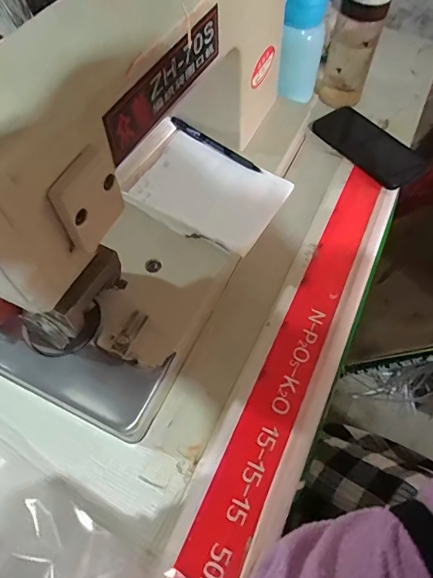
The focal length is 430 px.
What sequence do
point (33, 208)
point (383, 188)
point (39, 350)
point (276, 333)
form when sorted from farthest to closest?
point (383, 188), point (276, 333), point (39, 350), point (33, 208)

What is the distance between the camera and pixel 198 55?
13.90 inches

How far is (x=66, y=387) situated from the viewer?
1.328ft

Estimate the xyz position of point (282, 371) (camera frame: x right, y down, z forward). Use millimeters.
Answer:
(71, 87, 462)

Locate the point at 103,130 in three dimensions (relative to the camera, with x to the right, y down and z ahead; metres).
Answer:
(-0.075, -0.105, 0.280)

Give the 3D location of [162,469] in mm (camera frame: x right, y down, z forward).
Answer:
(-51, 172, 421)

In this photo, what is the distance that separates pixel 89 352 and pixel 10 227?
0.200 metres

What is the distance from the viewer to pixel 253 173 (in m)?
0.527

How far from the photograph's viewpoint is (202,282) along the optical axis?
1.511 feet

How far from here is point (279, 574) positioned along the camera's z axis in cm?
28.1

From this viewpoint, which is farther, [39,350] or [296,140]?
[296,140]

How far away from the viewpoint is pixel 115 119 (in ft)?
0.955

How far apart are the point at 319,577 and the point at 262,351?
228 millimetres

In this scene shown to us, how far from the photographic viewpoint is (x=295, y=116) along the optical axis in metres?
0.601

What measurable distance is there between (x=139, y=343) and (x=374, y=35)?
20.69 inches

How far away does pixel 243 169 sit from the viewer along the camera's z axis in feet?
1.738

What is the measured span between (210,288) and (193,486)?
19.3cm

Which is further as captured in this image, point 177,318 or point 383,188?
point 383,188

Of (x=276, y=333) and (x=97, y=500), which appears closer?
(x=97, y=500)

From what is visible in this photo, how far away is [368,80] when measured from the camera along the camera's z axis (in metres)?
0.691

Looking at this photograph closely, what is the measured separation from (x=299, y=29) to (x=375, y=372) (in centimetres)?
84.9

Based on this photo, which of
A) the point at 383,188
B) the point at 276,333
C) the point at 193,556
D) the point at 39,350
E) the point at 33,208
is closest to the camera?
the point at 33,208

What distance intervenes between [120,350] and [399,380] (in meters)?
0.918
